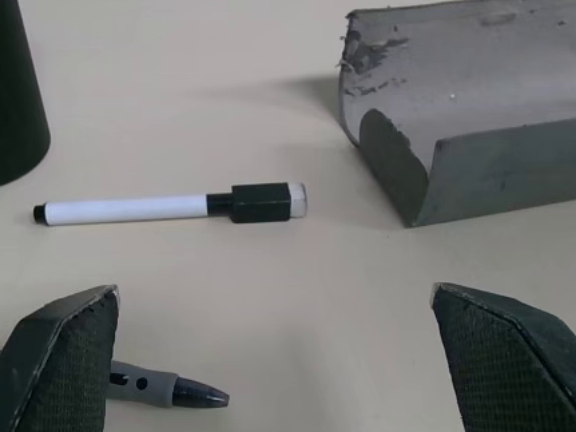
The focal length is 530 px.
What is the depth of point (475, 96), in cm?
27.6
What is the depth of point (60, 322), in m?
0.08
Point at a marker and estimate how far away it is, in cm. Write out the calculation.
Position in the image: (251, 202)
Edges: (33, 215), (306, 200)
Apparent size = sqrt((306 - 33)^2 + (215 - 200)^2) = 273 px
Actual size ≈ 11.1 cm
Distance from the camera = focal length * actual size / apparent size = 530 * 11.1 / 273 = 21.5 cm
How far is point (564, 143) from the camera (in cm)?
20.1
